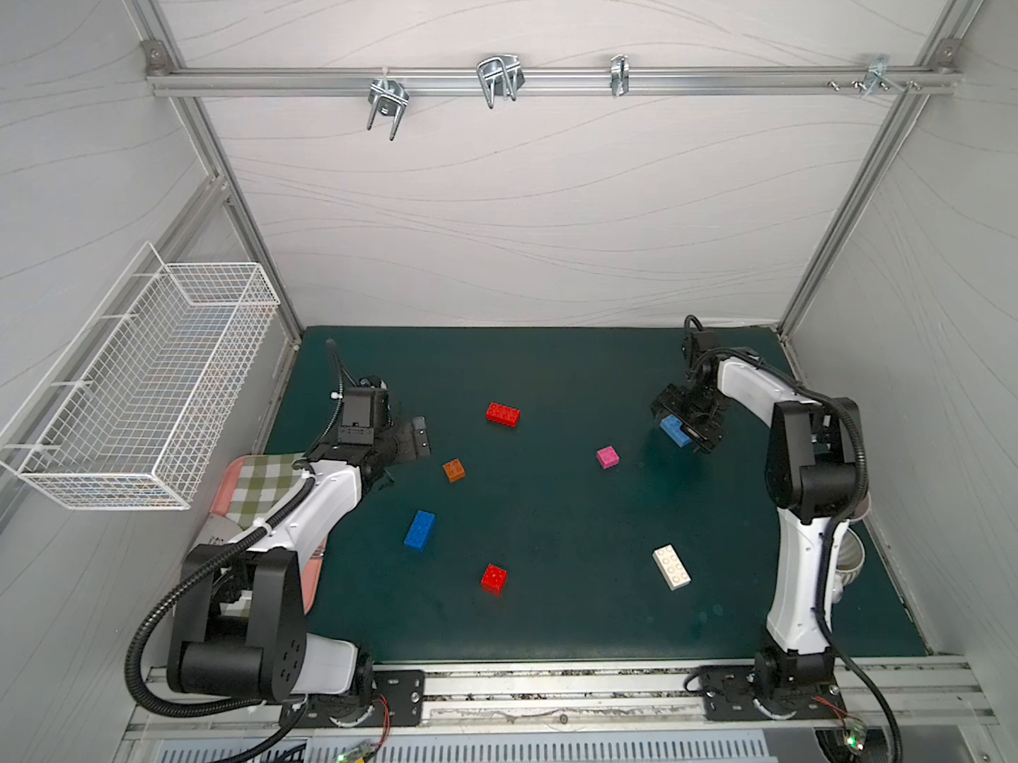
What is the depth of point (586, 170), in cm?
97.5
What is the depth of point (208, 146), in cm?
89.3
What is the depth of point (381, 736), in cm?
71.7
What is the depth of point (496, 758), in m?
0.709
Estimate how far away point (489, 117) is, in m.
0.892
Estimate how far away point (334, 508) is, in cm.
57.7
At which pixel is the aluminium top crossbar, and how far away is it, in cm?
(158, 80), 77.9 cm
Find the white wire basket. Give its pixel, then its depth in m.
(118, 420), 0.678 m
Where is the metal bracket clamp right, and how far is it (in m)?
(877, 74), 0.785 m
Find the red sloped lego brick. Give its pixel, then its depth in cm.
(507, 416), 106.5 cm
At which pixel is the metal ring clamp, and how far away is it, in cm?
(620, 82), 79.6 cm
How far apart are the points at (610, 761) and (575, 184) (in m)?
0.945
